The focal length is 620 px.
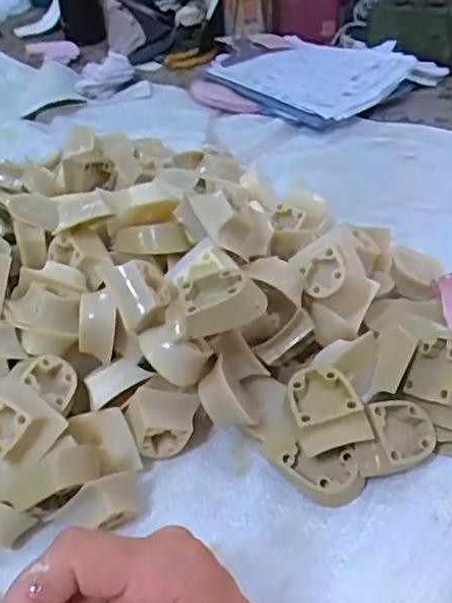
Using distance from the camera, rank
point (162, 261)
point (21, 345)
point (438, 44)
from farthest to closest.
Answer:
point (438, 44)
point (162, 261)
point (21, 345)

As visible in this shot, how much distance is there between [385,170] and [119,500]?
438 millimetres

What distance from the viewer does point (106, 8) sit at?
0.998 metres

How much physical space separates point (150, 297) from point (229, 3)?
2.104 feet

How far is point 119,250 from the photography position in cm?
42.1

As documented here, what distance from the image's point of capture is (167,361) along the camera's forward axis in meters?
0.341

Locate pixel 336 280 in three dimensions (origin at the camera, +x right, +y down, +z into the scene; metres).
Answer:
(0.068, -0.012, 0.400)

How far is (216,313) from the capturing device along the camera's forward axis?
33.8 cm

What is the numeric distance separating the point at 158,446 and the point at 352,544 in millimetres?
123

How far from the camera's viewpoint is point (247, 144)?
0.690m

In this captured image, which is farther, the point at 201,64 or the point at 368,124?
the point at 201,64

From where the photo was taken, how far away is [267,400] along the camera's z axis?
1.265 ft

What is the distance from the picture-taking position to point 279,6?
2.917ft

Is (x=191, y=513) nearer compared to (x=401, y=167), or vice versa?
(x=191, y=513)

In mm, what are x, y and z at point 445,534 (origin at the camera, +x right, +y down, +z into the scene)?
(116, 124, 328)

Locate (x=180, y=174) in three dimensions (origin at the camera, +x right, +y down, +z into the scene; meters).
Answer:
(-0.046, -0.121, 0.617)

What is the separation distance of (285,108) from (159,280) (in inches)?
16.44

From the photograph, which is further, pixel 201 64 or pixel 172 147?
pixel 201 64

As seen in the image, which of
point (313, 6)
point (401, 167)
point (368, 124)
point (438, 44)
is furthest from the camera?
point (313, 6)

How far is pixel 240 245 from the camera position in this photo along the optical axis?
15.98 inches

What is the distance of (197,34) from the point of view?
39.37 inches

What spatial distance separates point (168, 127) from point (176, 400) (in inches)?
18.80

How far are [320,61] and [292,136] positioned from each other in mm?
150
